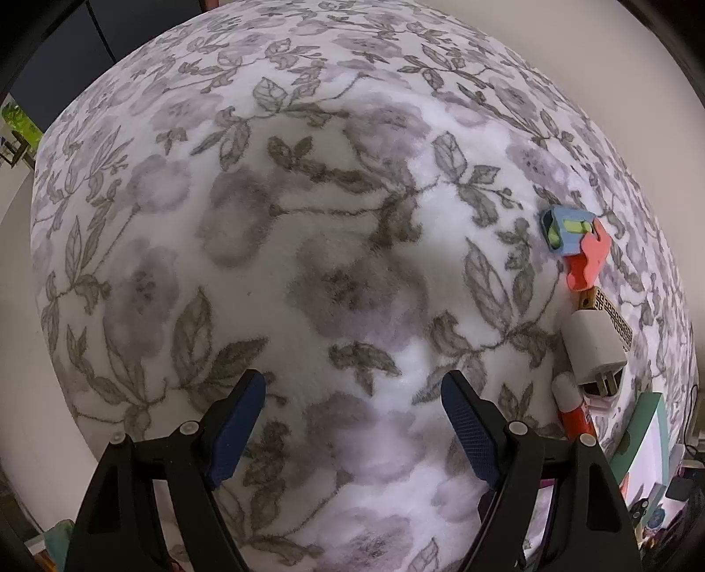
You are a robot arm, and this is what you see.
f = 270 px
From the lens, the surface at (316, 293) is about 13.3cm away.
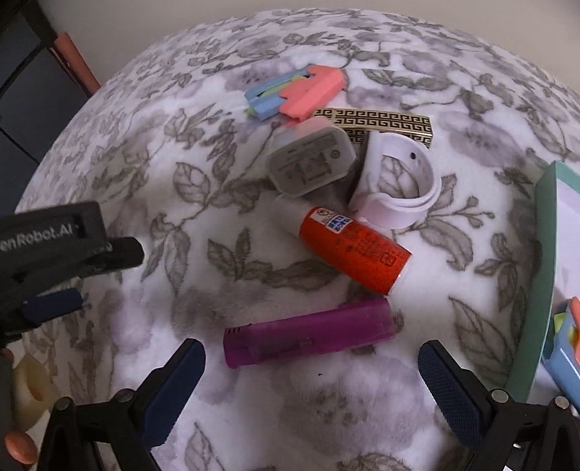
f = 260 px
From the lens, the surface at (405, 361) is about 10.0cm away.
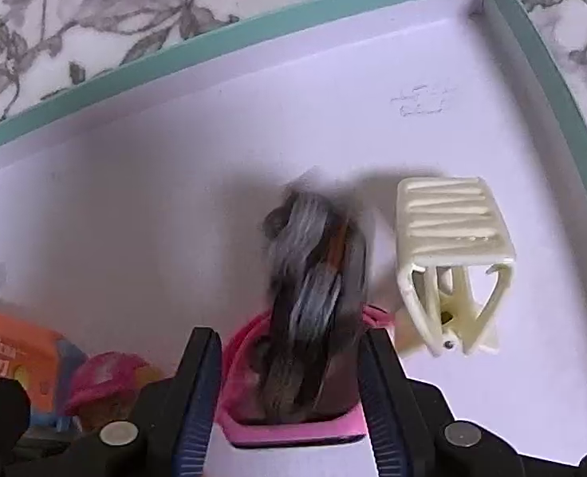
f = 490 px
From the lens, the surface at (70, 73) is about 23.8cm away.
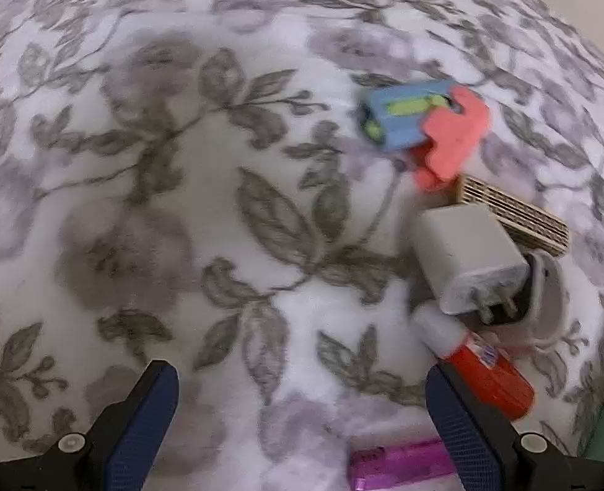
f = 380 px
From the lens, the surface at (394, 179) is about 19.6cm away.
